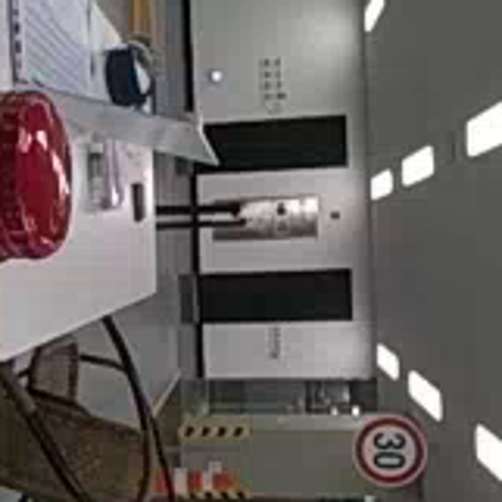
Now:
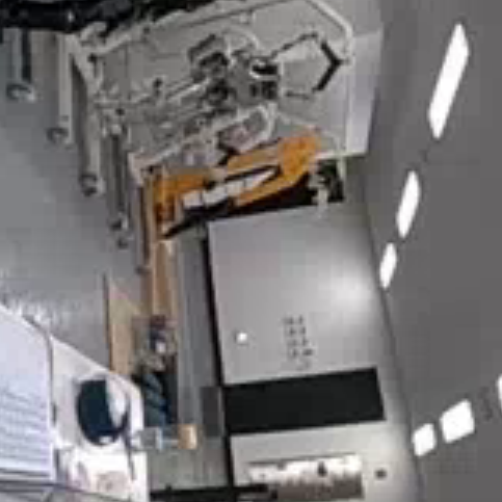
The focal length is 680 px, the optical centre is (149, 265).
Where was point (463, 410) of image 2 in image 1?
[425, 154]
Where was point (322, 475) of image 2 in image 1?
[281, 214]
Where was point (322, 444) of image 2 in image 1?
[284, 186]
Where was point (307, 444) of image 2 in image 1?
[269, 185]
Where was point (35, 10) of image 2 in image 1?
out of view
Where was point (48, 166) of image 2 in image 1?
out of view
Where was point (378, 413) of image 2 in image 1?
[341, 159]
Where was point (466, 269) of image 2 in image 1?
[457, 10]
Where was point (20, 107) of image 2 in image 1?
out of view
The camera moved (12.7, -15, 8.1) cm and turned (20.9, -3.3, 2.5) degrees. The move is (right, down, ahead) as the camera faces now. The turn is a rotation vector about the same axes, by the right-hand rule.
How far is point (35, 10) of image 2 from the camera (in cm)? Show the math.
Same point in image 1: out of view, so can't triangulate
Depth by eye ≈ 292.0 cm
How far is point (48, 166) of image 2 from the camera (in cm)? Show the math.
Same point in image 1: out of view, so can't triangulate
Depth by eye ≈ 340.1 cm
